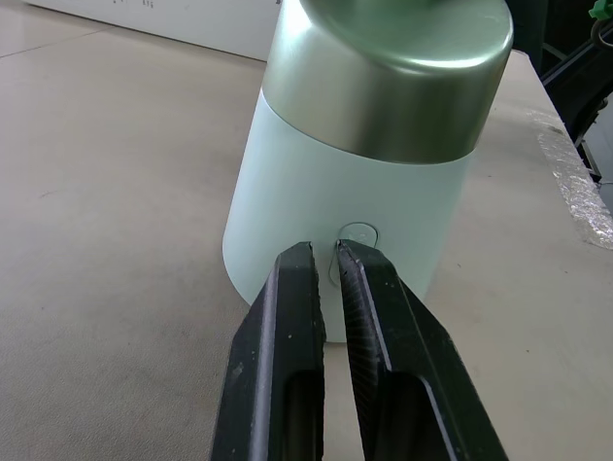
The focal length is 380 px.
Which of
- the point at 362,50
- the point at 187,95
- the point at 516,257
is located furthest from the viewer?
the point at 187,95

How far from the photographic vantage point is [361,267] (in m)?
0.083

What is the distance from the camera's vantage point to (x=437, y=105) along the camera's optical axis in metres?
0.088

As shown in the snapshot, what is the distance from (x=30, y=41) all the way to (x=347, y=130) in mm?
281

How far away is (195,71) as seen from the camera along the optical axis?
271mm

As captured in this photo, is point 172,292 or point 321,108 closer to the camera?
point 321,108

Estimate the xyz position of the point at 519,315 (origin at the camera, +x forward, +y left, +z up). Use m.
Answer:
(0.144, -0.081, -0.032)

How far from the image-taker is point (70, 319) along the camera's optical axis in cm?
11.1

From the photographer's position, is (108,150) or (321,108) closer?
(321,108)

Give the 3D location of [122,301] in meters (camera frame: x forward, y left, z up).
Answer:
(0.119, 0.057, -0.022)

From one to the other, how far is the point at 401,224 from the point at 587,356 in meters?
0.092

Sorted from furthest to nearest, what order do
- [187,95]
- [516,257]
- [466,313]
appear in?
[187,95], [516,257], [466,313]

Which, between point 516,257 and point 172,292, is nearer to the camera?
point 172,292

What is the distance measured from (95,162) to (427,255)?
0.147 meters

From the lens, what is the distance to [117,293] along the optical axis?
0.121m

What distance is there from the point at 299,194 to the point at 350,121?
2.4 cm

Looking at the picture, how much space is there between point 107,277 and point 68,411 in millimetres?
43

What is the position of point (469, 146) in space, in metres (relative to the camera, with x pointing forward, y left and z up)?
(0.102, -0.044, 0.023)

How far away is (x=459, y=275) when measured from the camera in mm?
155

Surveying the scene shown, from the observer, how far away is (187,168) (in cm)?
17.8

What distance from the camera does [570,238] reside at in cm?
19.4

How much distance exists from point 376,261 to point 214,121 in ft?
0.539

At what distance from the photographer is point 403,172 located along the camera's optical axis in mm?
97
